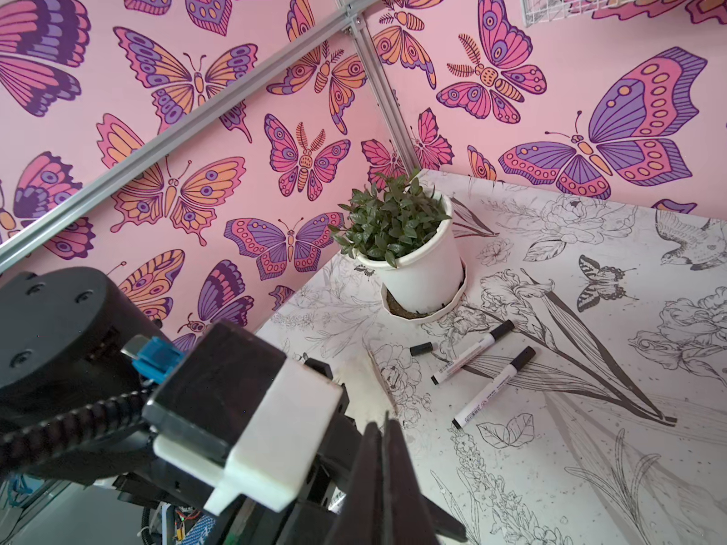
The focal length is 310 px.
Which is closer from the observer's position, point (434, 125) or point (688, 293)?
point (688, 293)

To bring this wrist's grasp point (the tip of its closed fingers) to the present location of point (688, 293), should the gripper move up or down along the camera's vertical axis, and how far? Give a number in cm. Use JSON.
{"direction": "up", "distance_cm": 2.5}

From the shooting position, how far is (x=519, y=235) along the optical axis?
1.753 feet

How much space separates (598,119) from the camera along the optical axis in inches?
17.27

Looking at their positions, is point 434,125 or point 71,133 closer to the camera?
point 71,133

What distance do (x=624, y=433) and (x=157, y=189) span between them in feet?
2.634

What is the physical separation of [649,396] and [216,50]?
833mm

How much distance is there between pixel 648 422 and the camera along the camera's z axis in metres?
0.302

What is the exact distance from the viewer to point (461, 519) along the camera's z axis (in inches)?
13.04

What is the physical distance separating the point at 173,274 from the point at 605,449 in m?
0.775

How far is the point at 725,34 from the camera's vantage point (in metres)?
0.295

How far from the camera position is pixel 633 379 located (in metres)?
0.328

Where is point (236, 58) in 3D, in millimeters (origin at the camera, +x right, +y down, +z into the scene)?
(-248, -398, 613)

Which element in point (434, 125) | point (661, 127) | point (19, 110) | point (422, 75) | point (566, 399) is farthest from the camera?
point (434, 125)

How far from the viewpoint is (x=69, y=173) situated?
21.84 inches

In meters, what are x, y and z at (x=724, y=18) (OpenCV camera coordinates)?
(0.370, -0.243, 0.289)

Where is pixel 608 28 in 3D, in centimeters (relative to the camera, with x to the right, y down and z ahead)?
(31.0, -29.0, 36.5)

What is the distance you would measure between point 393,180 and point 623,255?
1.138 ft

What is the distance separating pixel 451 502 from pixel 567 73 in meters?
0.564

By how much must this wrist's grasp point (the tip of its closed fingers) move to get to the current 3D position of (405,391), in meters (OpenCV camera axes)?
(0.060, 0.116, 0.361)

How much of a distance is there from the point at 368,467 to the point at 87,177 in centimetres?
72.2

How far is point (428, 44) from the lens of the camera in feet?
1.945

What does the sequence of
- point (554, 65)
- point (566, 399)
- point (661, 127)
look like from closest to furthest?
point (566, 399)
point (661, 127)
point (554, 65)

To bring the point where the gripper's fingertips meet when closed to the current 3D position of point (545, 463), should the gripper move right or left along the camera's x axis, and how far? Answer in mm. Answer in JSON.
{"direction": "right", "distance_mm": 192}

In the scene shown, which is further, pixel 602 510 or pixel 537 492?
pixel 537 492

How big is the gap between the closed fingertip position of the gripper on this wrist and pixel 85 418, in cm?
10.9

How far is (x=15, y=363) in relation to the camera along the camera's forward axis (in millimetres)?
123
